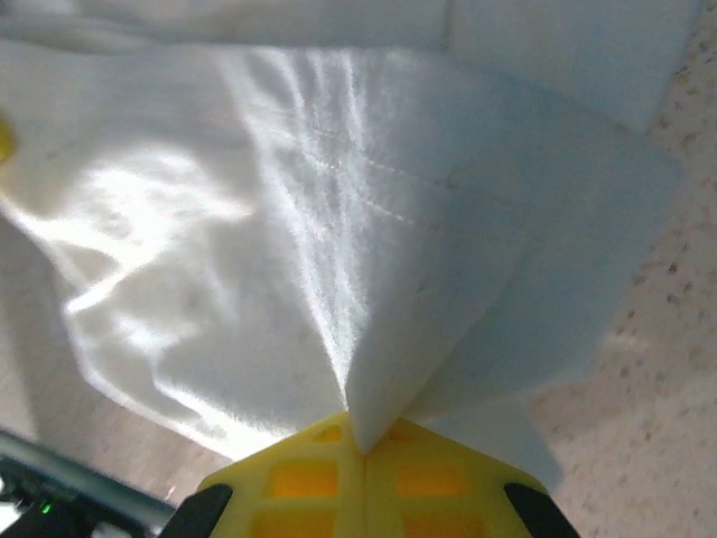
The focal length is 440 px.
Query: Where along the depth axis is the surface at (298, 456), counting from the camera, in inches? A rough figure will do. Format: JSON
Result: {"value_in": 3}
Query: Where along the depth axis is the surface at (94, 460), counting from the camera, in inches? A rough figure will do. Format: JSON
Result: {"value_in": 14}
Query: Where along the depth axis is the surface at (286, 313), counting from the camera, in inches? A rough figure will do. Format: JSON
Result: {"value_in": 7}
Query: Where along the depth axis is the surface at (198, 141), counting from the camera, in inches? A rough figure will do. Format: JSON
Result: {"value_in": 6}
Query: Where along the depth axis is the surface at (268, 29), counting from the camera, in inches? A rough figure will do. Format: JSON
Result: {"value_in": 6}
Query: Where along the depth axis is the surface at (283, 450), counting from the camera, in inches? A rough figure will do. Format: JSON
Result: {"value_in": 3}
